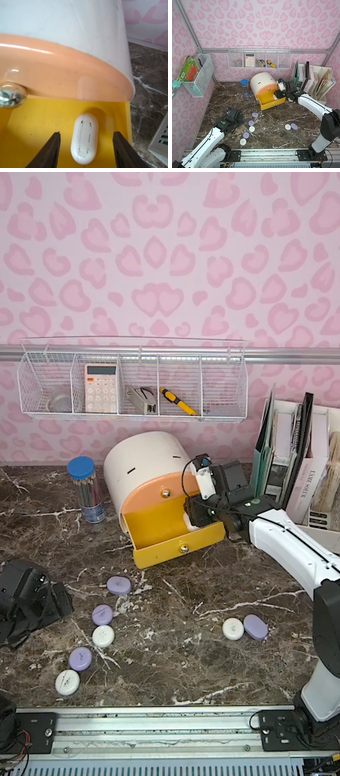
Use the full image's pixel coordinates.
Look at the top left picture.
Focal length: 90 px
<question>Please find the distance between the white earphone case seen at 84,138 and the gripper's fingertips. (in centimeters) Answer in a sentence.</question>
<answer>From the fingertips, the distance to the white earphone case seen at 84,138 comes to 5.0 cm.</answer>
